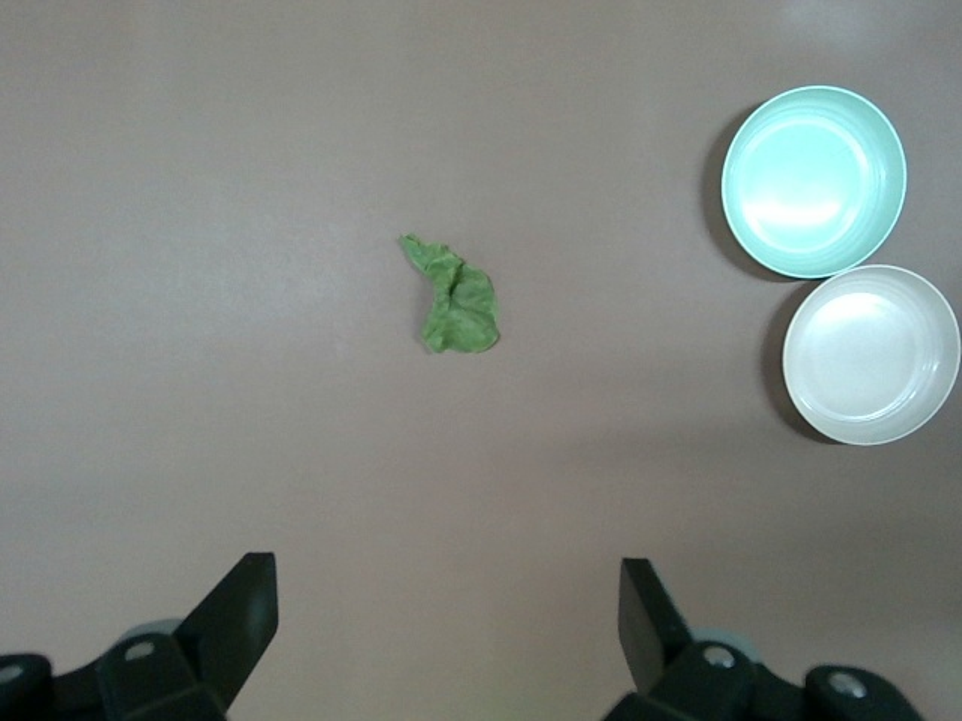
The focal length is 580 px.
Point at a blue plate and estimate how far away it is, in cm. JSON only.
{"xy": [813, 173], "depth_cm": 62.9}
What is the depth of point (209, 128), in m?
0.613
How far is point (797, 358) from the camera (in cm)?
64.3
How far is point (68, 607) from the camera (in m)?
0.660
